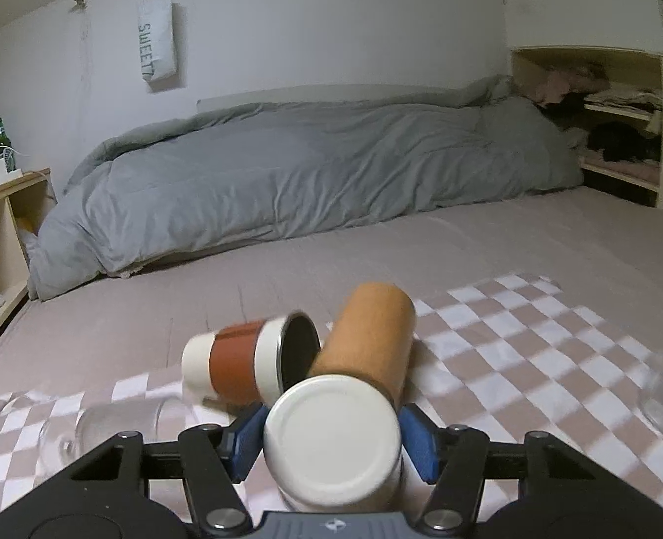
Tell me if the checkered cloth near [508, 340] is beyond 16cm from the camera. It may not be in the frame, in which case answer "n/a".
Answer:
yes
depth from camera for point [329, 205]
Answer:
94cm
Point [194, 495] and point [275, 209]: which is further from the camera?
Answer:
point [275, 209]
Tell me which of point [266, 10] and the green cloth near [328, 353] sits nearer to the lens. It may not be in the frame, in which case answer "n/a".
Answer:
n/a
